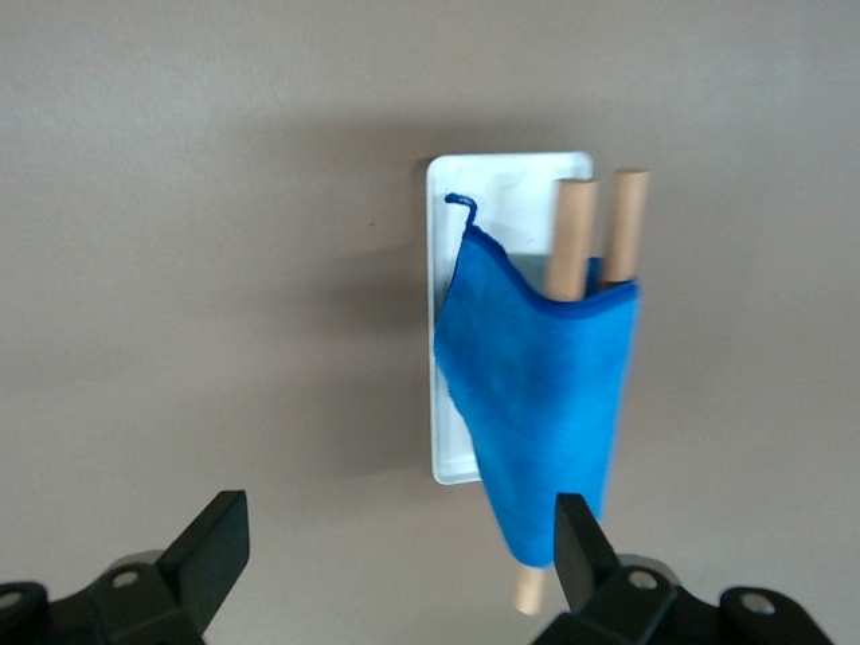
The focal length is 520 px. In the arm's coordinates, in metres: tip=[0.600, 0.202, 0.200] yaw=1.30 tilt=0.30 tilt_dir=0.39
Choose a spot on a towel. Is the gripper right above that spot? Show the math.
Towel: pixel (544, 410)
Where the gripper would land: (363, 328)
Error right in the image ≈ 0.077 m
Error up in the image ≈ -0.005 m
Image right, in the arm's axes = (cos(yaw), sin(yaw)) = (cos(1.30), sin(1.30)) = (0.267, 0.964)
Image up, in the arm's axes = (-sin(yaw), cos(yaw)) = (-0.964, 0.267)
Move = error right · image right + error up · image up = 0.077 · (0.267, 0.964) + (-0.005) · (-0.964, 0.267) = (0.025, 0.073) m
Goal = tip + move = (0.600, 0.202) + (0.025, 0.073) = (0.625, 0.275) m
Distance to move = √(0.025² + 0.073²) = 0.077 m
Lined up (within 0.02 m)? 0.077 ≥ 0.02, so no
